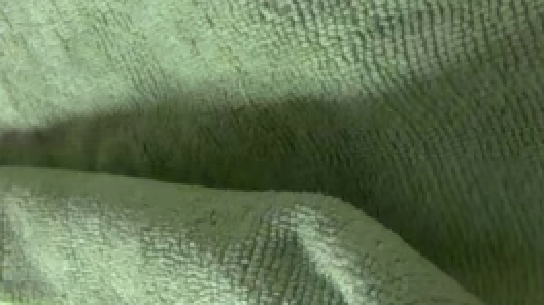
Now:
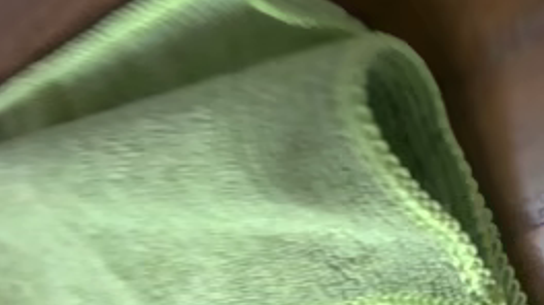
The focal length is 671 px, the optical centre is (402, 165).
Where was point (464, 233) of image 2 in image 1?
moved
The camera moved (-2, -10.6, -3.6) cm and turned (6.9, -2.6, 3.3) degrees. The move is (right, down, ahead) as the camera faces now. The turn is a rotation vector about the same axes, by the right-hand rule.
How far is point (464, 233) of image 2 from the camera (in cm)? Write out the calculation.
Match in image 1: it moved, so can't triangulate
Depth by eye ≈ 11.4 cm
